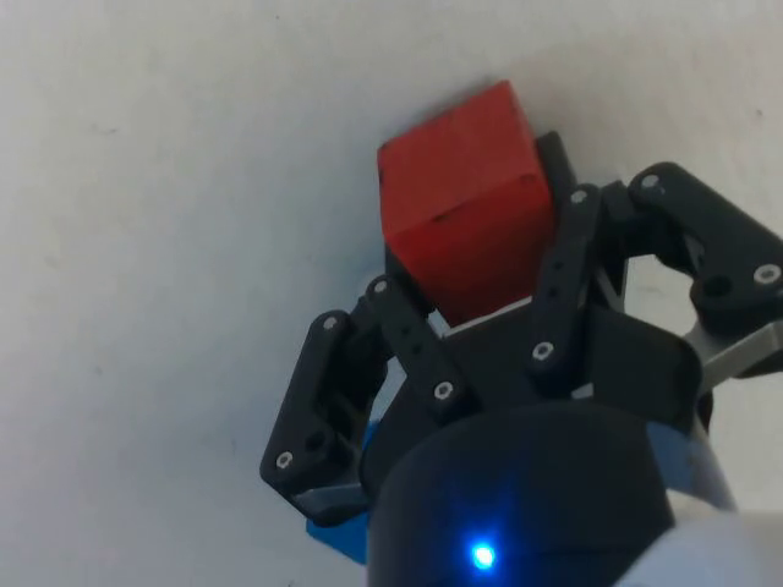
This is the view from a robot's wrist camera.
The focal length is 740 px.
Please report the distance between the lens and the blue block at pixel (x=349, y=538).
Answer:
37.8 centimetres
